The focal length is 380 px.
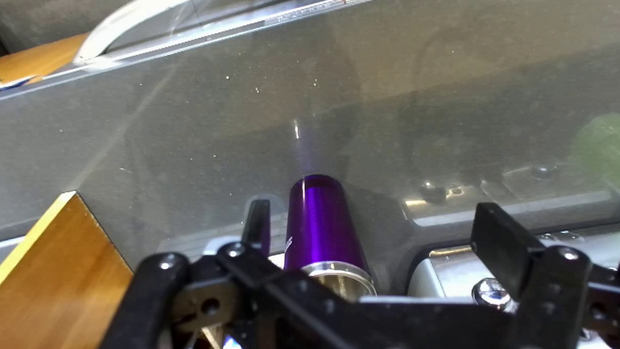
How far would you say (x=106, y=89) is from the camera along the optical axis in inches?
15.11

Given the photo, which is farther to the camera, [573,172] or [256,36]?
[573,172]

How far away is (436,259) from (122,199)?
0.391 m

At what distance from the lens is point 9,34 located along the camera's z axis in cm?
112.4

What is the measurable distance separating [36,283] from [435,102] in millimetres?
442

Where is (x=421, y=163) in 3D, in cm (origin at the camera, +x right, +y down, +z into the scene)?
(12.9, -1.3, 44.1)

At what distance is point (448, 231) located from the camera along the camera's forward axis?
19.51 inches

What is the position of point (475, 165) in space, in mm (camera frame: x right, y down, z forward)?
(191, -11, 443)

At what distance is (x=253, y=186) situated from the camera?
45.1cm

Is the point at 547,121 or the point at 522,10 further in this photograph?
the point at 547,121

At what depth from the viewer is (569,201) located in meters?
0.475

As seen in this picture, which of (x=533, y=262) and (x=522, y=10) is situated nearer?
(x=533, y=262)

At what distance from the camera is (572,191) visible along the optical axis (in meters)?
0.467

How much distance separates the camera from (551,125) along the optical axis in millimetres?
420

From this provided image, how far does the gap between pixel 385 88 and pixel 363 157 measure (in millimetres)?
83

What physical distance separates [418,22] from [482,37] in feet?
0.217

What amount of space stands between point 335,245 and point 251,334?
234 mm

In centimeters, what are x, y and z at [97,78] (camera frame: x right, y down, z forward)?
(-21.3, -9.6, 37.9)

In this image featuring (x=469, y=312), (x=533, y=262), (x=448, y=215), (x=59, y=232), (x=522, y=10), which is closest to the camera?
(x=469, y=312)

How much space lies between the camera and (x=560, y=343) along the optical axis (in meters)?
0.074

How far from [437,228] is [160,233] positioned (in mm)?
357

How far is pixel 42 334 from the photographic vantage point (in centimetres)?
36.2

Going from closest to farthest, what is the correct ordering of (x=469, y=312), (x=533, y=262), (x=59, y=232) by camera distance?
(x=469, y=312) < (x=533, y=262) < (x=59, y=232)
